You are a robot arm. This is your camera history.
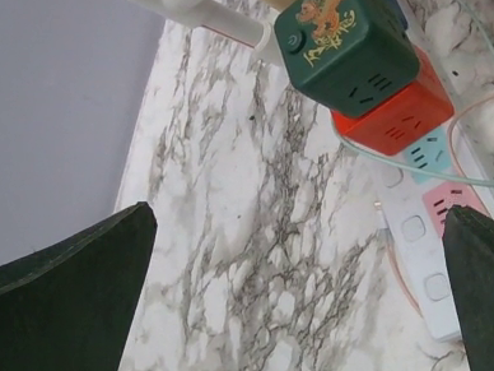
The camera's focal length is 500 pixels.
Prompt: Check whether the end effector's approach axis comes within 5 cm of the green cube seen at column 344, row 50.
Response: Yep.

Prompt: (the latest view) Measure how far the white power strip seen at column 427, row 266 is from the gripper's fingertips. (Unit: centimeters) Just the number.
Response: 19.7

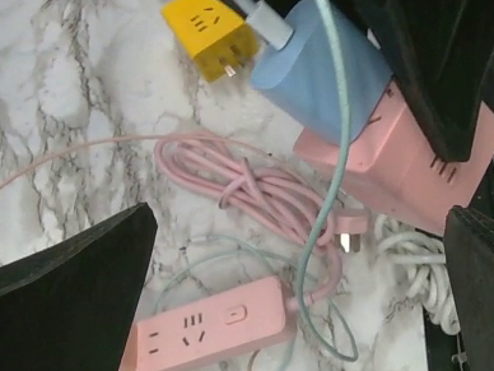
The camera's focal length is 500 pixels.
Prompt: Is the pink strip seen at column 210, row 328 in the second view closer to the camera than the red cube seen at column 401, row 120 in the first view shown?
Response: Nope.

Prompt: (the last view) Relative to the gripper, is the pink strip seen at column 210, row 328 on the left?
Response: Yep.

